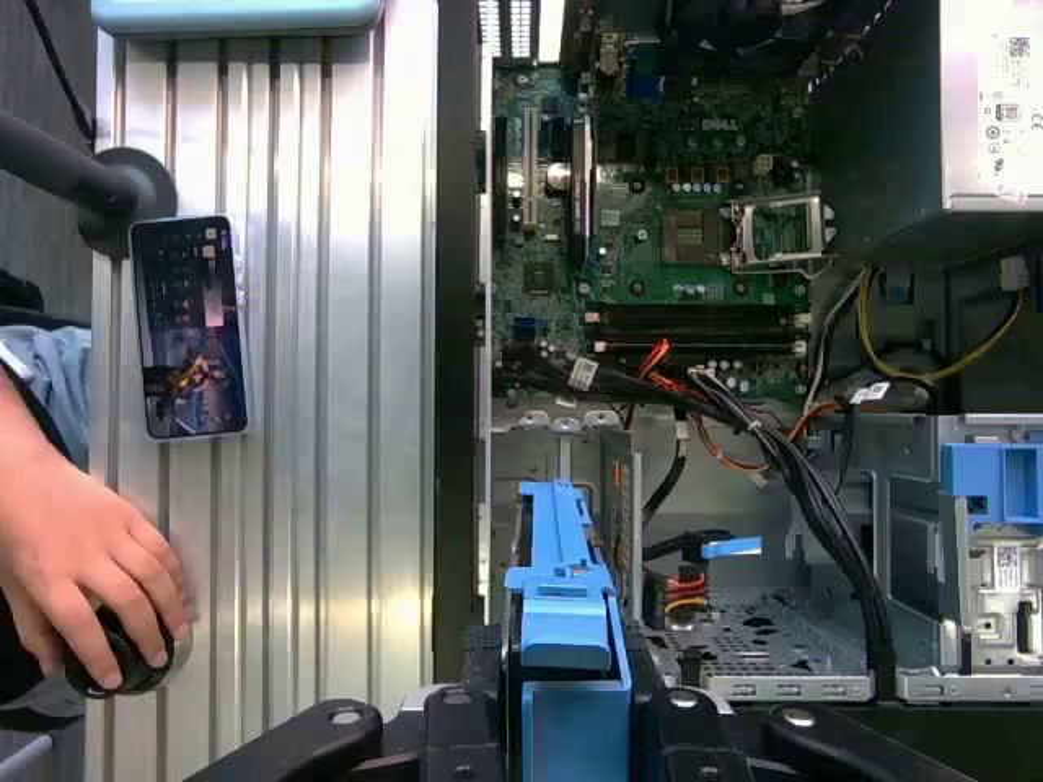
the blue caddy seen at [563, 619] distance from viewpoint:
12.4 centimeters
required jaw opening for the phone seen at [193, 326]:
7.5 centimeters
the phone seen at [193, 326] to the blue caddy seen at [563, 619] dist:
44.0 centimeters
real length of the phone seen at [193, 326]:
16.0 centimeters
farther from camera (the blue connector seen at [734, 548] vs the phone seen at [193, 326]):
the phone
